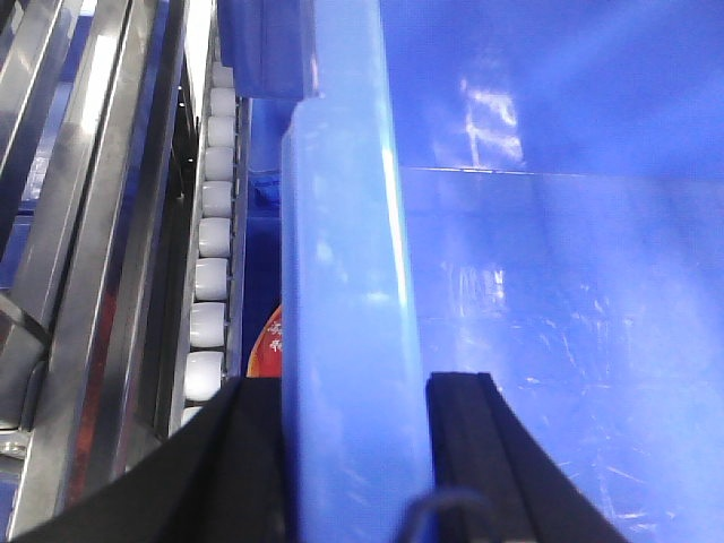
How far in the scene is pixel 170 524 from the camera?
0.07 m

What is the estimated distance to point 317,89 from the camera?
4.03 inches

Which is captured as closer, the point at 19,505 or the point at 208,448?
the point at 208,448

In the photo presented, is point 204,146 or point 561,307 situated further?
point 204,146

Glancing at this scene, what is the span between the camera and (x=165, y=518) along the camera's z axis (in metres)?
0.07

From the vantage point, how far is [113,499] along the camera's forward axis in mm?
71

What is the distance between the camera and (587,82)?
0.27 metres

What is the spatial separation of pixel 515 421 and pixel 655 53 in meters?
0.23

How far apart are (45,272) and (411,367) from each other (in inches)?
13.43

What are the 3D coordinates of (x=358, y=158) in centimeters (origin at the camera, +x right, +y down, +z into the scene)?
(0.1, -1.6, 9.6)

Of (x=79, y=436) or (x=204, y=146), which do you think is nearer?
(x=79, y=436)

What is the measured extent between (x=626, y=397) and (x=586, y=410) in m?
0.02

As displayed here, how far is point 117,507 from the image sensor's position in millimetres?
69

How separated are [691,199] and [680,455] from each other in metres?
0.15

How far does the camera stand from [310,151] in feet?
0.32

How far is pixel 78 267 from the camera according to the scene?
36.5cm

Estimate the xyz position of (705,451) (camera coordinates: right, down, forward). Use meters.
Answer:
(0.173, 0.099, 0.275)

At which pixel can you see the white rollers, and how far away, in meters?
(213, 238), 0.409 meters
